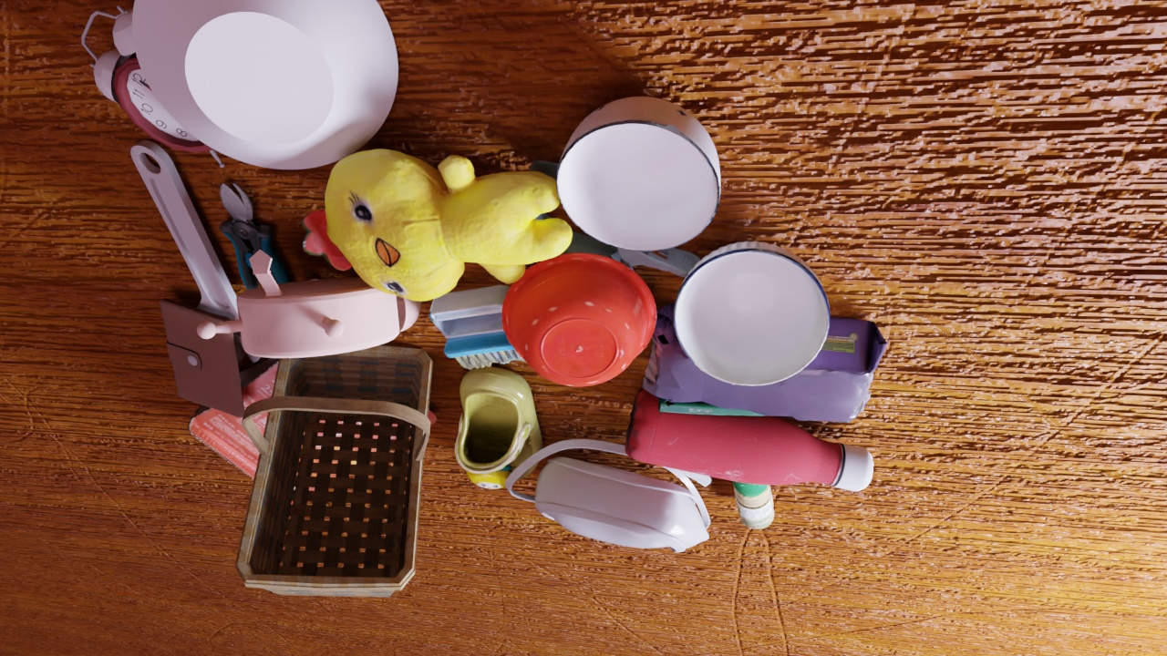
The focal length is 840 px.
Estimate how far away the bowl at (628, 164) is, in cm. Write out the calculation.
Edges: (556, 176), (721, 175)
Actual size across the view: about 11.6 cm
Size in the image = sqrt((721 - 556)^2 + (176 - 175)^2) = 165 px
Distance = focal length * actual size / size in the image = 840 * 11.6 / 165 = 59.1 cm
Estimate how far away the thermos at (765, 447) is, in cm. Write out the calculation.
Edges: (630, 424), (873, 474)
Actual size across the view: about 24.3 cm
Size in the image = sqrt((873 - 630)^2 + (474 - 424)^2) = 248 px
Distance = focal length * actual size / size in the image = 840 * 24.3 / 248 = 82.3 cm
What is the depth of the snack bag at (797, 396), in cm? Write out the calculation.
Edges: (650, 356), (874, 373)
Actual size across the view: about 19.7 cm
Size in the image = sqrt((874 - 650)^2 + (373 - 356)^2) = 225 px
Distance = focal length * actual size / size in the image = 840 * 19.7 / 225 = 73.5 cm
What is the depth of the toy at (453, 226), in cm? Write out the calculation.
Edges: (303, 219), (571, 240)
Actual size across the view: about 20.5 cm
Size in the image = sqrt((571 - 303)^2 + (240 - 219)^2) = 269 px
Distance = focal length * actual size / size in the image = 840 * 20.5 / 269 = 64.0 cm
